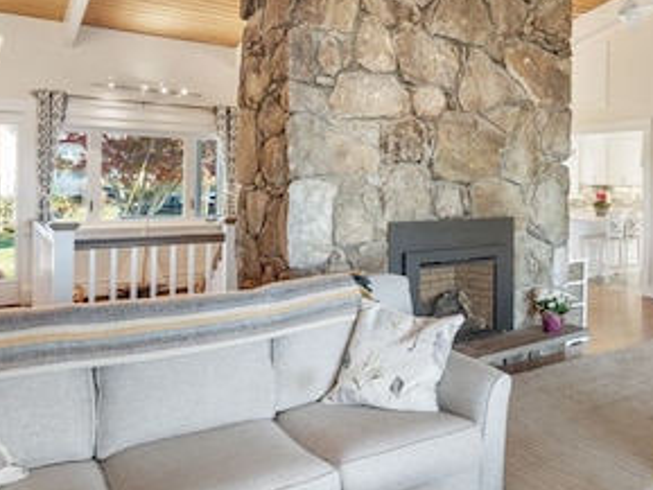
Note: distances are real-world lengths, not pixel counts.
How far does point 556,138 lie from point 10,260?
578 centimetres

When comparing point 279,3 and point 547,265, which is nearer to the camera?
point 279,3

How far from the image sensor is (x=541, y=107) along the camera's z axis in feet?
14.6

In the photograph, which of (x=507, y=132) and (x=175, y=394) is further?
(x=507, y=132)

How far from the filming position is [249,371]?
2405mm

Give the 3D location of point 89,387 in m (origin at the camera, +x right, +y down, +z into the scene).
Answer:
(-0.70, 0.43, 2.23)

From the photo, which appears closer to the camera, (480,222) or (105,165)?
(480,222)

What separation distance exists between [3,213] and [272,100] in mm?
4649

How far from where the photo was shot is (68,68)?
7420 millimetres

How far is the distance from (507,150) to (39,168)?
5.11 meters

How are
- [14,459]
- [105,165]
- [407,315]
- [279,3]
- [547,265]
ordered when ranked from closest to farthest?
[14,459] → [407,315] → [279,3] → [547,265] → [105,165]

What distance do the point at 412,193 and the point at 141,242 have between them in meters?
2.22

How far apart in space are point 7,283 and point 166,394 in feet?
19.3

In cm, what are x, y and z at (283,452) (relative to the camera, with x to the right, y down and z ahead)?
(-10, 62, 204)

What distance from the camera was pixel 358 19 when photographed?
3706 mm

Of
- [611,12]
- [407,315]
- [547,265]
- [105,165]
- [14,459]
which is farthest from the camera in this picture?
[105,165]

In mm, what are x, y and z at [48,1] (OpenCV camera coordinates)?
(-2625, -2433, 6861)

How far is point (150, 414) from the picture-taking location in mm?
2251

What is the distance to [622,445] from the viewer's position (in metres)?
2.90

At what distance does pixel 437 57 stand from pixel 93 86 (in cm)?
474

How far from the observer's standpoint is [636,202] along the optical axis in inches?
383

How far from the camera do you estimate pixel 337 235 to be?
3773 mm

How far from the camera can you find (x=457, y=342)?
13.8 feet
